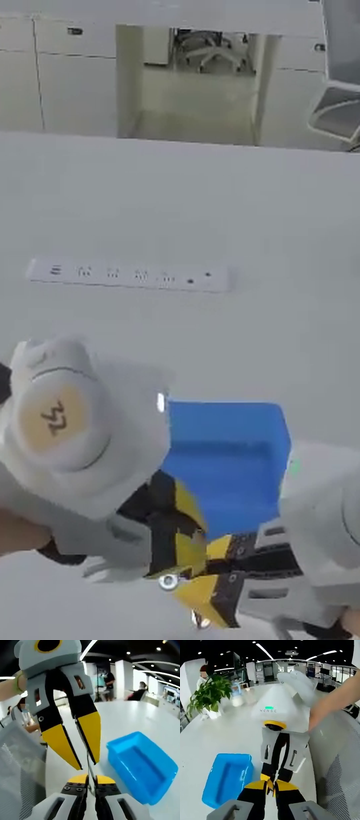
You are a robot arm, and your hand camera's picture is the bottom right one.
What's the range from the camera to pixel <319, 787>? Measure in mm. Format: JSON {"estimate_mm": 186}
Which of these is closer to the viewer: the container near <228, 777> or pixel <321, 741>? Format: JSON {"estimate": "container near <228, 777>"}
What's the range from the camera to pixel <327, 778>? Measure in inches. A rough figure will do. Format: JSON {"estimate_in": 7}
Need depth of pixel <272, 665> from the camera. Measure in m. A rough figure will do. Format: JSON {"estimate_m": 4.43}
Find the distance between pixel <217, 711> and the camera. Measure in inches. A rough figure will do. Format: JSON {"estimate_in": 20}
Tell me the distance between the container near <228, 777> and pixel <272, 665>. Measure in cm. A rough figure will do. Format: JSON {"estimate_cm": 603}
